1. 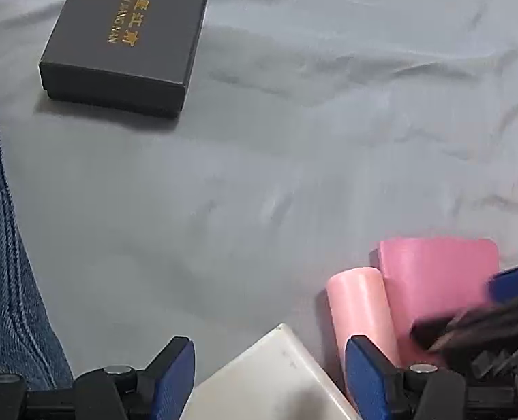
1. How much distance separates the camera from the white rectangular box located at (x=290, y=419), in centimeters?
18.9 centimetres
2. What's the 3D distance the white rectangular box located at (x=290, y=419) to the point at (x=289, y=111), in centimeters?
17.4 centimetres
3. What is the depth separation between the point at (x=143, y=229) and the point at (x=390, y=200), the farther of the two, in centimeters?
3.7 centimetres
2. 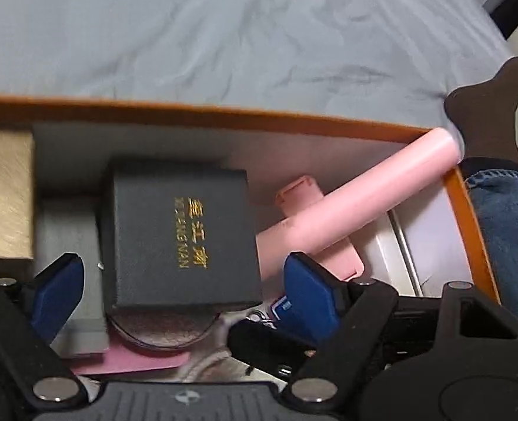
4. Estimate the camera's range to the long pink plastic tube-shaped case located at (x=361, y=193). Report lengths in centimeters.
26.2 centimetres
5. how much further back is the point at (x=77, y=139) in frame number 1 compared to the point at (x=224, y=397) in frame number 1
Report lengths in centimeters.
5.9 centimetres
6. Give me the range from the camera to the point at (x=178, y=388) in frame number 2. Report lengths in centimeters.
6.5 centimetres
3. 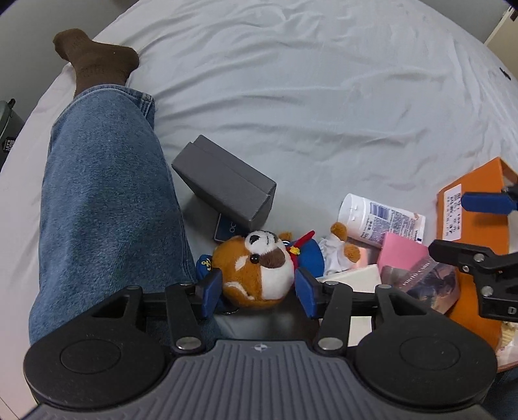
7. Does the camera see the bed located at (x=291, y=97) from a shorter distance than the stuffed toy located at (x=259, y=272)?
no
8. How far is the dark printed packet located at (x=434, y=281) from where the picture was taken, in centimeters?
17.7 centimetres
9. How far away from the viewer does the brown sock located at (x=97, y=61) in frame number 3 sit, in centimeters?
24.9 centimetres
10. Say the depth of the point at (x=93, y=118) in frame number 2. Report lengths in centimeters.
17.3 centimetres
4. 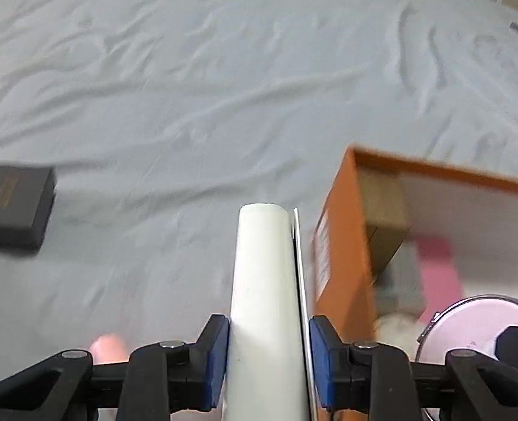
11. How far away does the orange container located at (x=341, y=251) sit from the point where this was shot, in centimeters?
32.1 centimetres
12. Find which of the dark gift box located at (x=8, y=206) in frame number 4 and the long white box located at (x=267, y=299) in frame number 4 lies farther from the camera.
the dark gift box
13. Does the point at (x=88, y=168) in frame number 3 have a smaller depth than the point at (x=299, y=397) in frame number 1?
yes
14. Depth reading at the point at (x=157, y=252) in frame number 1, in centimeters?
24.5 centimetres
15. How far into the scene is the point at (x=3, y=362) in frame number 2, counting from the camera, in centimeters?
6.4 centimetres
